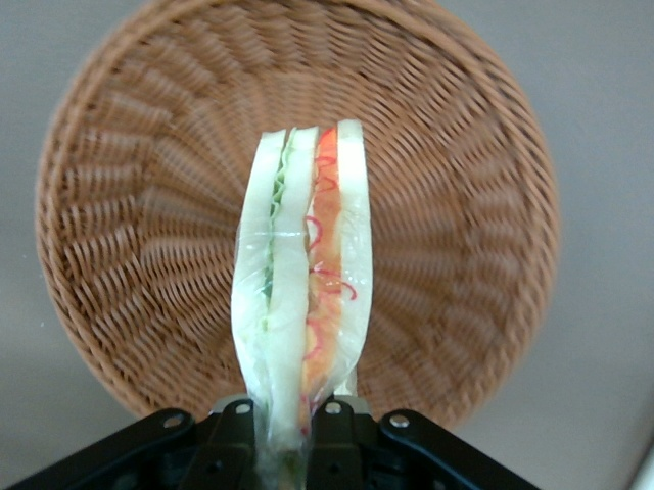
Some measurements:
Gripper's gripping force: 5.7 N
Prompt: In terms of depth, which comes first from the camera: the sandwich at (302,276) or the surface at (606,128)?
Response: The sandwich at (302,276)

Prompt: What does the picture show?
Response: A black gripper holds a plastic-wrapped sandwich over a round brown woven basket on a grey surface.

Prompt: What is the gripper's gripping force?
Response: The gripper's gripping force is 5.7 N.

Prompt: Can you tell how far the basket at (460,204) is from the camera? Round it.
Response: 25cm

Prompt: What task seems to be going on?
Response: The gripper seems to be placing a wrapped sandwich into a basket or picking it up from there.

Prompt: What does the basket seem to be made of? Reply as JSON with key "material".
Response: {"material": "wicker"}

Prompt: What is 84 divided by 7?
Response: 84 divided by 7 is 12.

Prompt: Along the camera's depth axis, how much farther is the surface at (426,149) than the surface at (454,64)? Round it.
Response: 5cm

